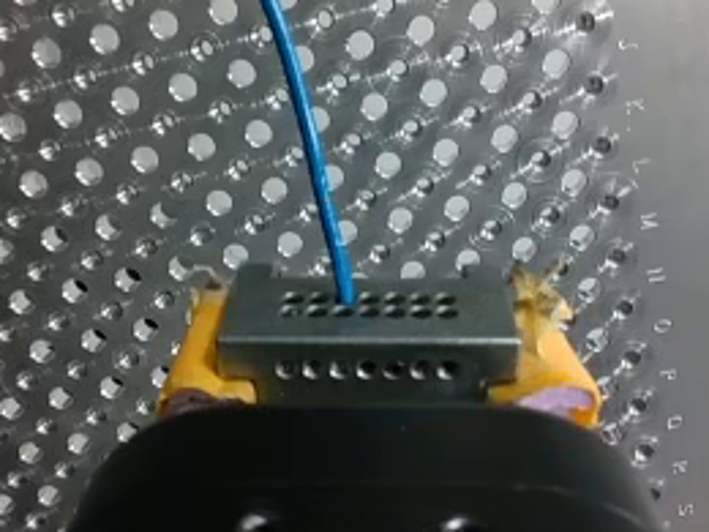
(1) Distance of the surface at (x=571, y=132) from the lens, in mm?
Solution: Approximately 273 millimeters.
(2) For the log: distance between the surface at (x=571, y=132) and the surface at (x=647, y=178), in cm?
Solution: Around 3.1 centimeters.
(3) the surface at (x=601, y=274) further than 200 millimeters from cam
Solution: Yes.
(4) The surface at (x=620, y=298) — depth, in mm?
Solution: Maybe 292 millimeters.
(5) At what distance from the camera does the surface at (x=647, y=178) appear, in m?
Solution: The camera is 0.278 meters from the surface at (x=647, y=178).
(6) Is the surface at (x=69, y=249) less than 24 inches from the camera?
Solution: Yes.
